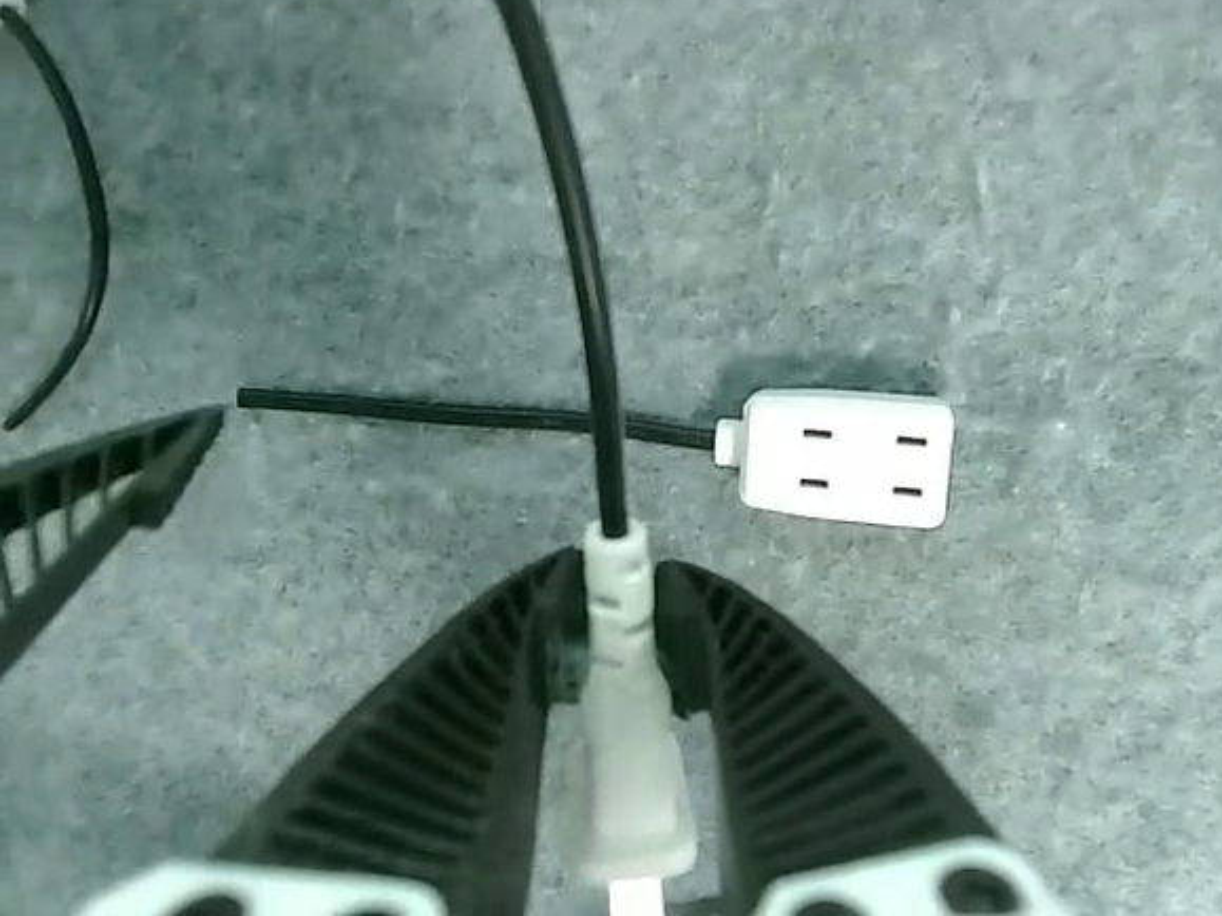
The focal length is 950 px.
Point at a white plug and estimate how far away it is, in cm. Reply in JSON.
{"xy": [817, 452], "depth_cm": 22.6}
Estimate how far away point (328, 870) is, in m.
0.077
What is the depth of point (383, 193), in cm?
24.4
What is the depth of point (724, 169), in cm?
23.3
